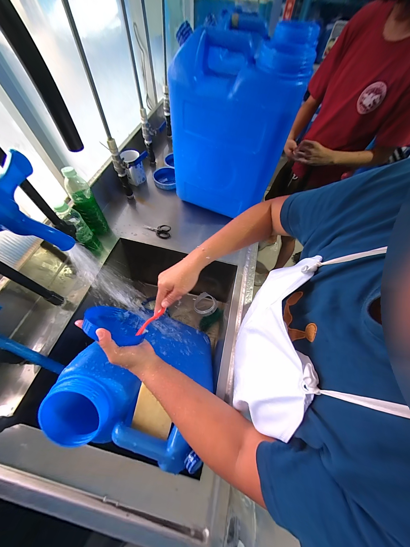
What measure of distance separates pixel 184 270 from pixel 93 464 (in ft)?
1.41

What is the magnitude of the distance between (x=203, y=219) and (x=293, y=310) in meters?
0.54

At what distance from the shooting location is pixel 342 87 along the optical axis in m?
0.74

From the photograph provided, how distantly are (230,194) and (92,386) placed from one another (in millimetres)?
610

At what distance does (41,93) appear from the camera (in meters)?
0.19

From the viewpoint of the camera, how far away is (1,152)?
305mm

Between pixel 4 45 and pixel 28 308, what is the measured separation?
62.7 centimetres

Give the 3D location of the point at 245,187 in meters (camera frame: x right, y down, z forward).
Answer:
(0.127, -0.273, 0.571)

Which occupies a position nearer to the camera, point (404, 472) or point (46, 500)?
point (404, 472)

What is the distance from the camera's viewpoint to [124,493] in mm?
347

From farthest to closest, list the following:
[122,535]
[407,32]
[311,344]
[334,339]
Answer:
[407,32] → [122,535] → [311,344] → [334,339]

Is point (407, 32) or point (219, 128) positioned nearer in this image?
point (219, 128)

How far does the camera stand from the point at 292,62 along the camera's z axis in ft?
1.21

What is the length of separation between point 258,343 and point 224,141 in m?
0.50

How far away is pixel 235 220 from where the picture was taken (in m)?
0.39

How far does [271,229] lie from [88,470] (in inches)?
24.67

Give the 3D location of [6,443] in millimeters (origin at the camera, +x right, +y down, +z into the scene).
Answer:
(-407, 349, 370)

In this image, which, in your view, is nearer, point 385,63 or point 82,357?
point 82,357

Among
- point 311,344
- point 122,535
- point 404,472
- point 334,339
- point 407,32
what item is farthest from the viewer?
point 407,32

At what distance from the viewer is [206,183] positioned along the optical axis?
599 mm

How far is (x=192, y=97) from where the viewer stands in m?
0.43

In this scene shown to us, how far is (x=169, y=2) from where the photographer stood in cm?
95.7

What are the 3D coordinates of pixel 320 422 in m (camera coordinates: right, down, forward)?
(0.106, 0.137, 0.167)
